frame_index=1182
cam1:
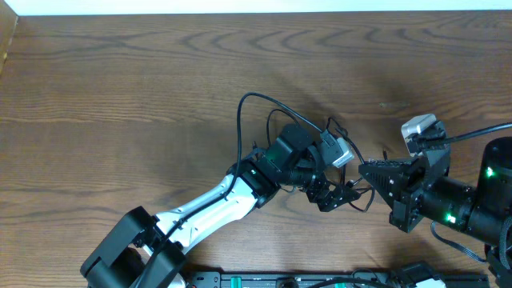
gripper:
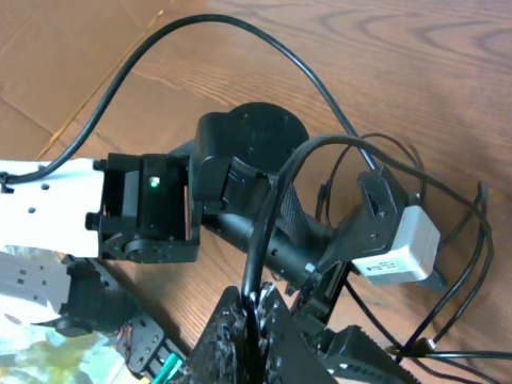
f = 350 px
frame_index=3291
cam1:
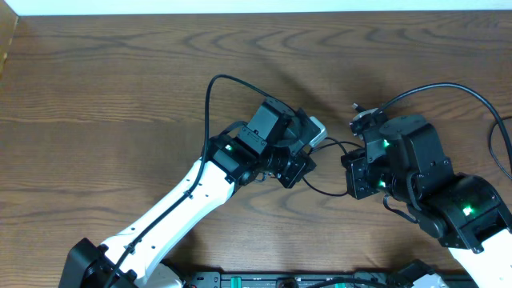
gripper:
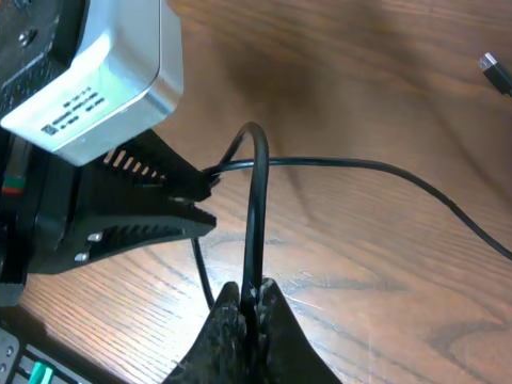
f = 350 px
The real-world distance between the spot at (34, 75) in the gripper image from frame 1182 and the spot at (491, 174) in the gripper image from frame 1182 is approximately 948 mm.
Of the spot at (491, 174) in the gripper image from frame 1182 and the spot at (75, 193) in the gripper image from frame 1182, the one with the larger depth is the spot at (491, 174) in the gripper image from frame 1182.
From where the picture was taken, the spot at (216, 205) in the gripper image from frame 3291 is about 366 mm away.
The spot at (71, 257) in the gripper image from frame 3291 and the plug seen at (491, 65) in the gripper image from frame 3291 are 377 mm apart.
